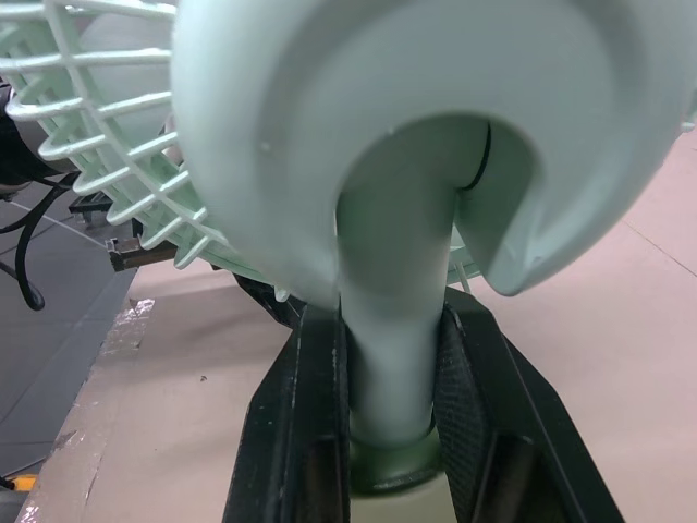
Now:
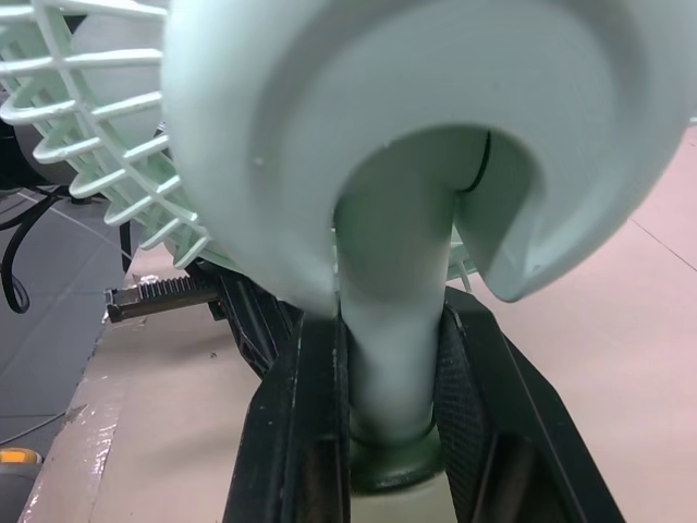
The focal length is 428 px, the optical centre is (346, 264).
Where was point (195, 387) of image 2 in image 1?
[192, 397]
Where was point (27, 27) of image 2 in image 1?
moved
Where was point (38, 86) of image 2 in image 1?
moved
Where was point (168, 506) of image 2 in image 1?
out of view
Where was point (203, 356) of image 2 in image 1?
[201, 367]
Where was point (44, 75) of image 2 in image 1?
moved
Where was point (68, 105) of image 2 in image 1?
moved
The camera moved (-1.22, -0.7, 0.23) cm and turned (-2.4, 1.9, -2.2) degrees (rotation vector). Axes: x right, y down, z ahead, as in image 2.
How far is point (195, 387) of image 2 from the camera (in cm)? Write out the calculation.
Same point in image 1: (192, 397)
Lens distortion: small
Corrected for the turn = (192, 397) rotated by (2.4, -1.9, 2.2) degrees = (173, 373)
Shift in x = 173 − 195 = -22 px
Pixels from centre = 173 − 346 = -173 px
Depth = (focal length × move right − pixels from centre × move ahead) / shift = (428 × (-1.22) − (-173) × 0.23) / (-22) = (-522.16 − (-39.79)) / (-22) = -482.37 / (-22) = 21.9 cm
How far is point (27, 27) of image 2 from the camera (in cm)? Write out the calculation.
Same point in image 1: it moved, so can't triangulate
Estimated depth ≈ 6.4 cm
